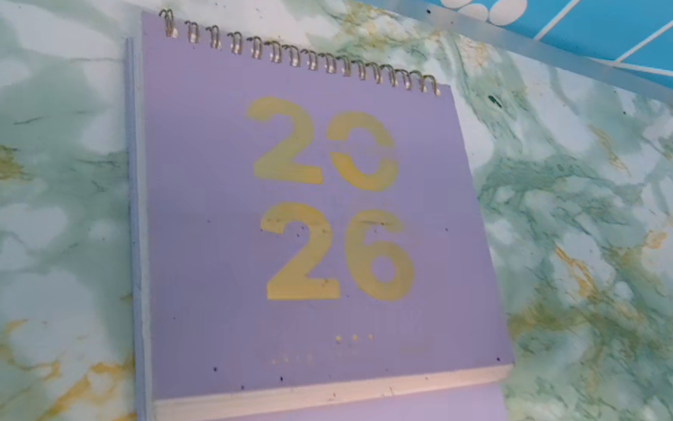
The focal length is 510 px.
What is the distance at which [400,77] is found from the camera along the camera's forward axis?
0.26 meters

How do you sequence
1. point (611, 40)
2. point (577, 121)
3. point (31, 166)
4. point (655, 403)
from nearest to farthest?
point (31, 166)
point (655, 403)
point (577, 121)
point (611, 40)

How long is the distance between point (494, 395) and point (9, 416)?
18.6 centimetres

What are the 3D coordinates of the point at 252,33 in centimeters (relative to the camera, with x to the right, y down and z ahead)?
(-3.8, -7.4, 24.2)

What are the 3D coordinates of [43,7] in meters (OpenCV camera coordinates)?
(-0.110, -0.070, 0.199)

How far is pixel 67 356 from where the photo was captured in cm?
15.7

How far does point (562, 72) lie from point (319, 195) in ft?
0.73

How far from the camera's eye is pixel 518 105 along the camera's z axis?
1.032ft

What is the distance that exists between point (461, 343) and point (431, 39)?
6.54 inches

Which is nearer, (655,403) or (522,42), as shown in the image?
(655,403)

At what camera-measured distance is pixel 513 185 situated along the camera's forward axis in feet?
0.94

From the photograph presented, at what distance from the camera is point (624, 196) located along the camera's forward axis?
0.33m

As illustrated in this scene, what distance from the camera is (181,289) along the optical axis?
0.547ft

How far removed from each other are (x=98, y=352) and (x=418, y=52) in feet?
0.71

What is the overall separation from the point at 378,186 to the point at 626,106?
0.24 metres

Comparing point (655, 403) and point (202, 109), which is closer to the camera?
point (202, 109)

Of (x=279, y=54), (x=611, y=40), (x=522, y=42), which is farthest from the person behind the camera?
(x=611, y=40)

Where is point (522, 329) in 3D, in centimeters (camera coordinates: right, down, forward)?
(9.2, 5.6, 25.1)

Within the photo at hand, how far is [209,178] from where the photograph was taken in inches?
7.43

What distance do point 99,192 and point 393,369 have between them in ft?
0.41

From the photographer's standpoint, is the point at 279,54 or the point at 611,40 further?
the point at 611,40

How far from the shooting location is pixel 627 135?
36.2cm

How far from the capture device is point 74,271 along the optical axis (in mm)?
168
